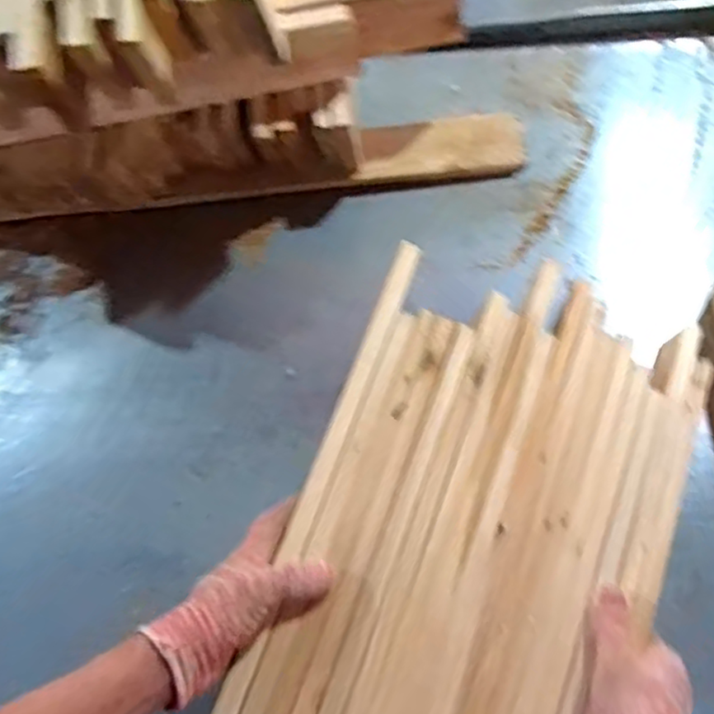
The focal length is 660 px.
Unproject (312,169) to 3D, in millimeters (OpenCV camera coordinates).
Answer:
(-43, -209, 750)

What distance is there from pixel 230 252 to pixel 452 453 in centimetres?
36.5

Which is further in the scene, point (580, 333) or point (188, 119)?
point (188, 119)

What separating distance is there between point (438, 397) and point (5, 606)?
47.0 cm

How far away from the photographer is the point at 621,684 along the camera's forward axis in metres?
0.465

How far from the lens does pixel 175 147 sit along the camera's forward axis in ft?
2.435

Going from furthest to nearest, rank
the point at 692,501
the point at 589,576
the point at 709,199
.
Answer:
the point at 709,199, the point at 692,501, the point at 589,576

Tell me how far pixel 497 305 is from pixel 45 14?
443 millimetres

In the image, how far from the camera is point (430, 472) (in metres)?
0.577

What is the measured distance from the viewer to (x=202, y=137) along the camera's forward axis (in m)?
0.732

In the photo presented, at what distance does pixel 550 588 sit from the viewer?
538 mm

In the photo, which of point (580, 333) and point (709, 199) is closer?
point (580, 333)

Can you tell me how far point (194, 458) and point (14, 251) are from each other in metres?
0.328

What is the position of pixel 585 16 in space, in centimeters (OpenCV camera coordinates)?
(28.7, -42.4, 77.7)

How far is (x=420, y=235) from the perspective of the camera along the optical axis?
72.9 cm

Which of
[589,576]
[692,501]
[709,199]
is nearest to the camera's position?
[589,576]

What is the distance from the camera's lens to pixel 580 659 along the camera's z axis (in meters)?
0.514

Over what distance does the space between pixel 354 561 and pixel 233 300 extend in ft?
1.127

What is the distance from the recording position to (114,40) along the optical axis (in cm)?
55.6

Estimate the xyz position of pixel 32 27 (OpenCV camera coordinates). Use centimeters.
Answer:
(-24.8, -26.1, 57.8)

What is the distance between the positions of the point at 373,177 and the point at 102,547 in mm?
479

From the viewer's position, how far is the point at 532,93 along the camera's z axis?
2.542ft

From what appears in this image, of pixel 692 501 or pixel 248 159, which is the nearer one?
pixel 692 501
